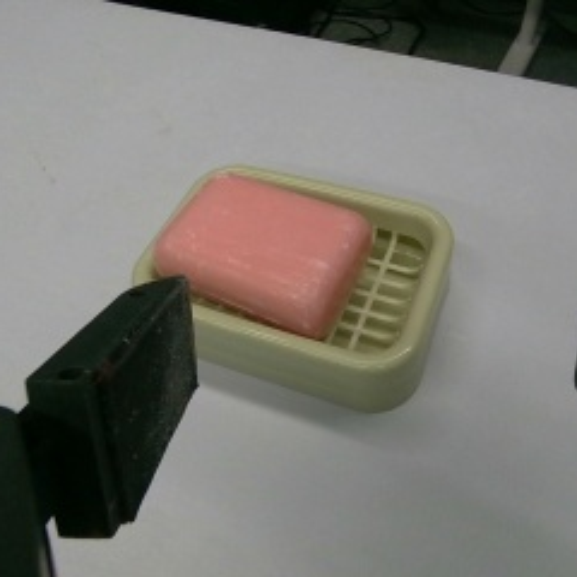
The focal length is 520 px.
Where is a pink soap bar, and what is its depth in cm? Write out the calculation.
Pixel: (268, 246)
Edge pixels: (177, 213), (352, 283)
Apparent span = √((352 − 177)² + (283 − 213)²) = 188 px
Physical span ≈ 7.7 cm
Depth = focal length × physical span / apparent span = 520 × 7.7 / 188 = 21.3 cm
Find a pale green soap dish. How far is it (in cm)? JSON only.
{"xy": [359, 366], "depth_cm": 18.4}
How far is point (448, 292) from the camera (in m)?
0.24
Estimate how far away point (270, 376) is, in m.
0.21
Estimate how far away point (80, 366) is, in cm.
6.7
